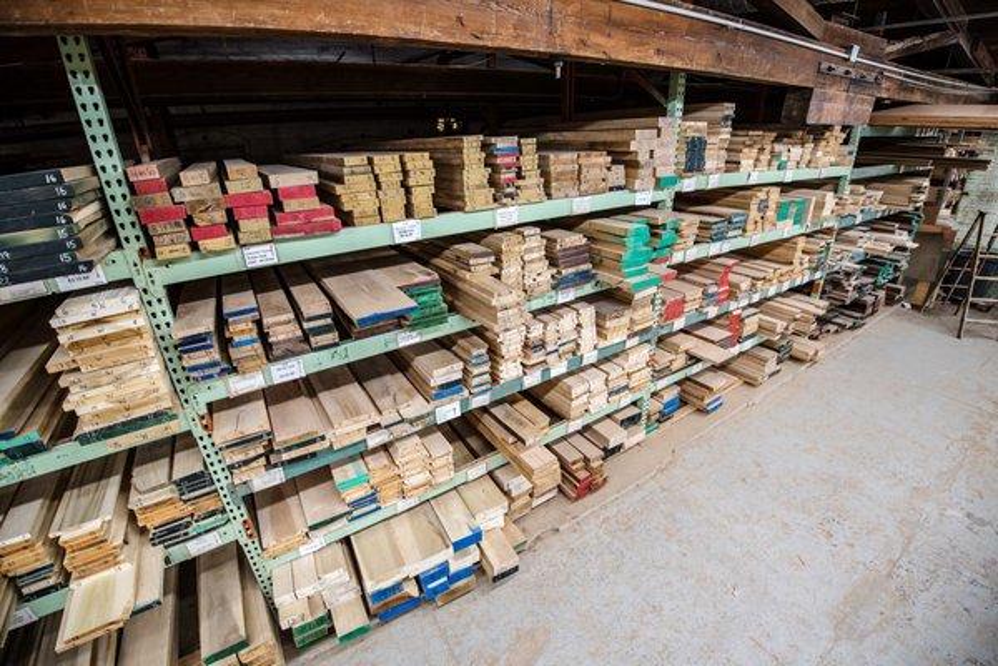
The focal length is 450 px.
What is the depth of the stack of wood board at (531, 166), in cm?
215.6
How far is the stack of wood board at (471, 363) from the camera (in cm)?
236.9
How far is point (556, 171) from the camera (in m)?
2.266
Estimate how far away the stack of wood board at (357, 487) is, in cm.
222.9
